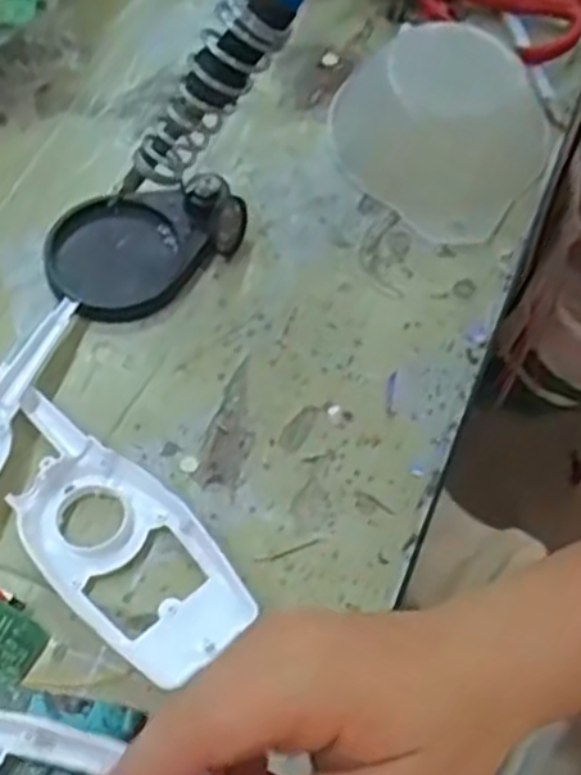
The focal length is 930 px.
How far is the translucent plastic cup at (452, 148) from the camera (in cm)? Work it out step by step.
Opposite edges: (361, 63), (522, 195)
Physical span ≈ 10.3 cm
Span in pixels = √((522 − 361)² + (195 − 63)²) = 208 px
Depth = focal length × physical span / span in pixels = 930 × 10.3 / 208 = 46.1 cm
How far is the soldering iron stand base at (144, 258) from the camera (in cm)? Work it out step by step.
Opposite edges: (44, 269), (247, 225)
Physical span ≈ 9.8 cm
Span in pixels = √((247 − 44)² + (269 − 225)²) = 208 px
Depth = focal length × physical span / span in pixels = 930 × 9.8 / 208 = 43.8 cm
